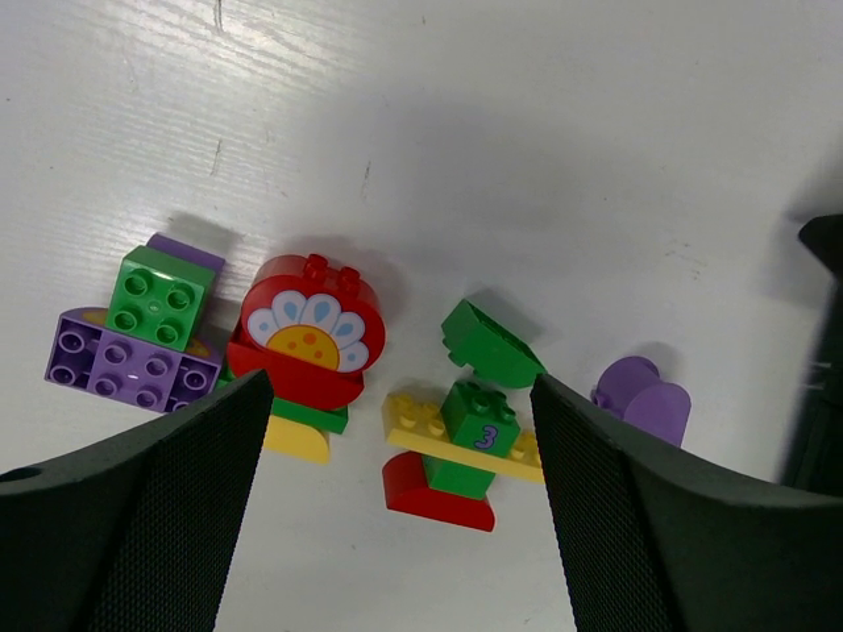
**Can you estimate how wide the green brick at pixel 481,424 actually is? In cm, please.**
4.3 cm

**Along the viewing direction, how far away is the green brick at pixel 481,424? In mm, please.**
256 mm

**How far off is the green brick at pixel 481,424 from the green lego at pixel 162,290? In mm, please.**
156 mm

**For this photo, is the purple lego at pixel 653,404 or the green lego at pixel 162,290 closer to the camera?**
the green lego

